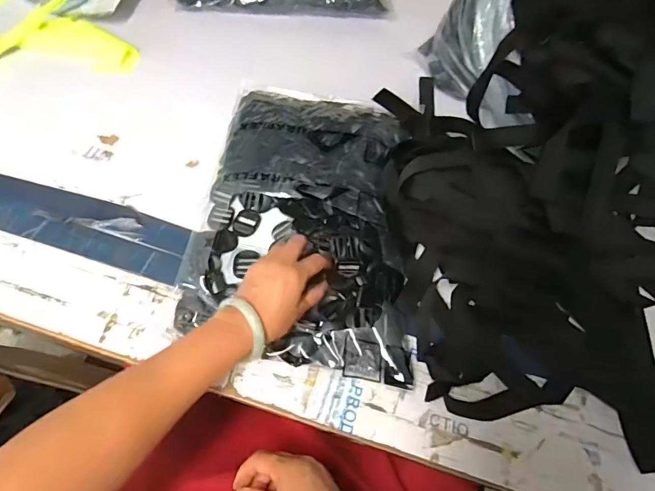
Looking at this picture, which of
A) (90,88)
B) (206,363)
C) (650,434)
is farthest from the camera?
(90,88)

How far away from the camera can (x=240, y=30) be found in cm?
70.6

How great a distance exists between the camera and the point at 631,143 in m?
0.448

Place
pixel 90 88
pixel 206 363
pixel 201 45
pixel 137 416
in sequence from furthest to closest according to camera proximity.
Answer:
pixel 201 45 → pixel 90 88 → pixel 206 363 → pixel 137 416

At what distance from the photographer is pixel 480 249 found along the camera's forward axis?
49.4cm

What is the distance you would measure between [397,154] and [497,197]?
13.4cm

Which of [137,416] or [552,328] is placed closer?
[137,416]

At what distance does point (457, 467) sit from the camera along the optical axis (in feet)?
1.443

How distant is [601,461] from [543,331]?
0.450ft

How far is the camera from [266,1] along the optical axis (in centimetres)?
69.6

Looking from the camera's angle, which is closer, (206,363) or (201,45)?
(206,363)

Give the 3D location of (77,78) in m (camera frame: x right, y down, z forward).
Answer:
(-0.396, -0.265, 0.623)

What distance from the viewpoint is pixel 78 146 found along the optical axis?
1.881ft

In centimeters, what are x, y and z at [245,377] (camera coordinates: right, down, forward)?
(-9.0, 14.4, 46.4)

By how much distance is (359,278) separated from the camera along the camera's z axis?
0.502 meters

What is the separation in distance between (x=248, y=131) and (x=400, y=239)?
0.257 meters

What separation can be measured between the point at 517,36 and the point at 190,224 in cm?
49.2

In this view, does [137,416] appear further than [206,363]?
No

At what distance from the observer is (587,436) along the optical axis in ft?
1.503

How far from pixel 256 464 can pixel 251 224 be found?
271 mm

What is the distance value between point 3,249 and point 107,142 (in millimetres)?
189

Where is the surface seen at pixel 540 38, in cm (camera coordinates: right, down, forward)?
(26.9, -26.1, 48.9)

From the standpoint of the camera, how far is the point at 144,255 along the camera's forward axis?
20.15 inches
